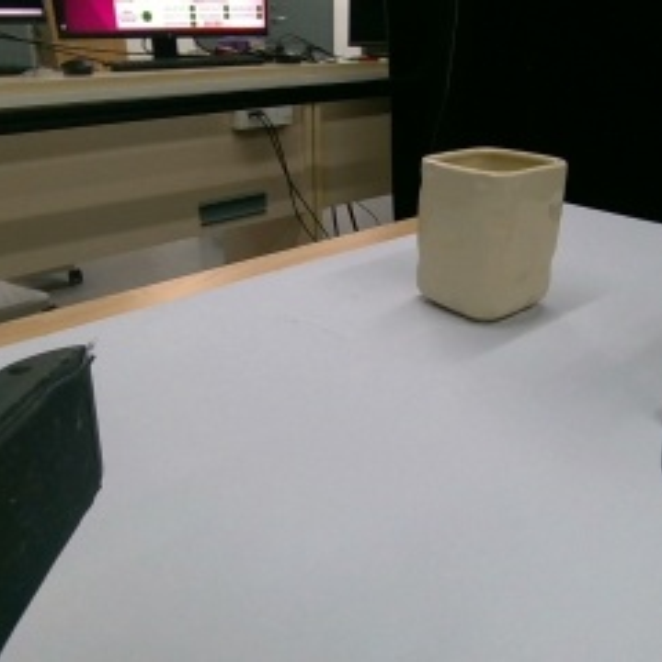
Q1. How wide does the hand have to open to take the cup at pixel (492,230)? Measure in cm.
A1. 9.9 cm

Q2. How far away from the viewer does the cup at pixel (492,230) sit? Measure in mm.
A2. 398 mm

